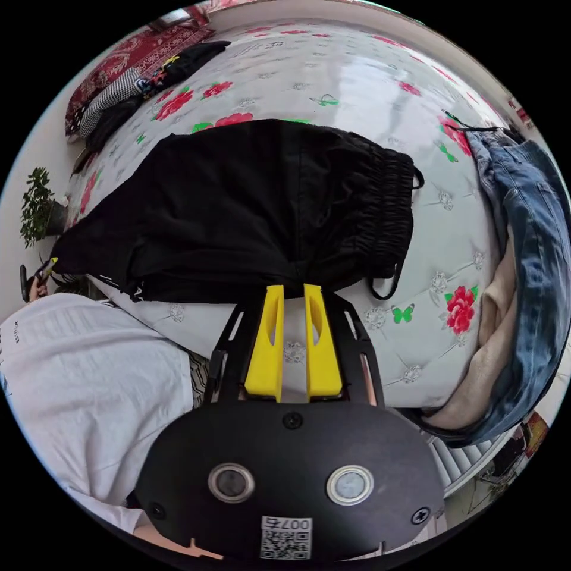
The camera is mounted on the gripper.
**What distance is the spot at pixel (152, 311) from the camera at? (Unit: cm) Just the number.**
33.1

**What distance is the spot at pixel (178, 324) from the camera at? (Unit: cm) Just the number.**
32.0

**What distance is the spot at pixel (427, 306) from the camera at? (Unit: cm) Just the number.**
24.8

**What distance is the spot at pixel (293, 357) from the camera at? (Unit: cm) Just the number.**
28.3

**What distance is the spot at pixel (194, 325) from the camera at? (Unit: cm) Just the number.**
31.2

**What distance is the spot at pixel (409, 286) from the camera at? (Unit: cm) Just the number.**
25.0

